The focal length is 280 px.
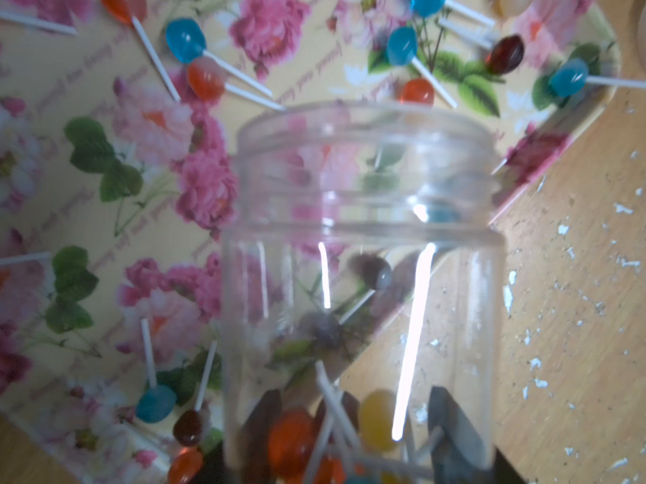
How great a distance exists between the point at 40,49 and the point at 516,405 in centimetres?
26.7

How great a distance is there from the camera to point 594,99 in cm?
12.6

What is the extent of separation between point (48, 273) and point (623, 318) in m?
0.286

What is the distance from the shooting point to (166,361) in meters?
0.131

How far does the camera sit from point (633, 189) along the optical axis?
5.35 inches

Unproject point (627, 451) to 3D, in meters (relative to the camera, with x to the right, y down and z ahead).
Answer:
(0.179, 0.116, 0.143)

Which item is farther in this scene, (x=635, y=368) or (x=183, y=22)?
(x=635, y=368)

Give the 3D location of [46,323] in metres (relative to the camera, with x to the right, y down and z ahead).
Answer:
(-0.116, 0.032, 0.129)

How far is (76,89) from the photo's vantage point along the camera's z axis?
12.4cm

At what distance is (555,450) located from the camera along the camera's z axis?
14.2cm

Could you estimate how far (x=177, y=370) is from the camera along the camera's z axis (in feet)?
0.432

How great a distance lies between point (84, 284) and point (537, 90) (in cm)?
22.5

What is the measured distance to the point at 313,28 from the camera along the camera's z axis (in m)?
0.125

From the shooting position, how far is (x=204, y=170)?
0.417 feet

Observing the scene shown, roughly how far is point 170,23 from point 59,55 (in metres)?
0.046

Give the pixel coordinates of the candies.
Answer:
(184, 39)
